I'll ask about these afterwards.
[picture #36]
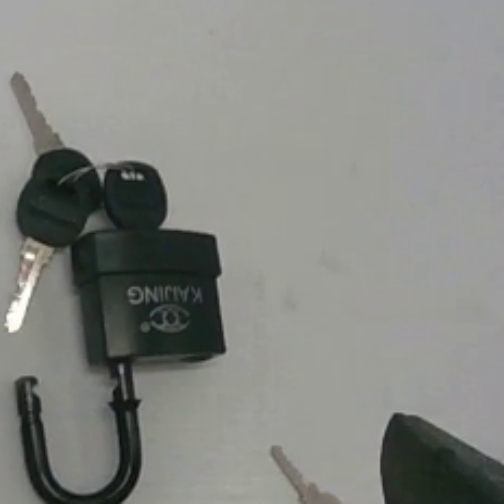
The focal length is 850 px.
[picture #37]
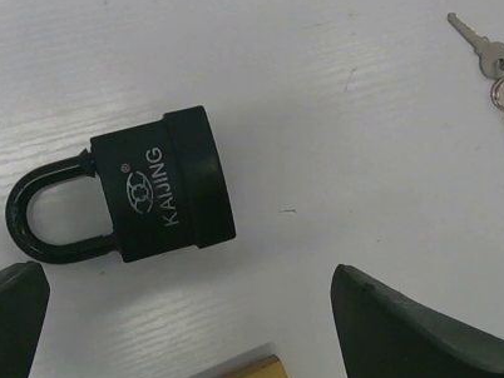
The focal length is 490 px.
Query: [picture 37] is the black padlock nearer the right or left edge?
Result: left
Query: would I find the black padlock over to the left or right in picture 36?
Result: left
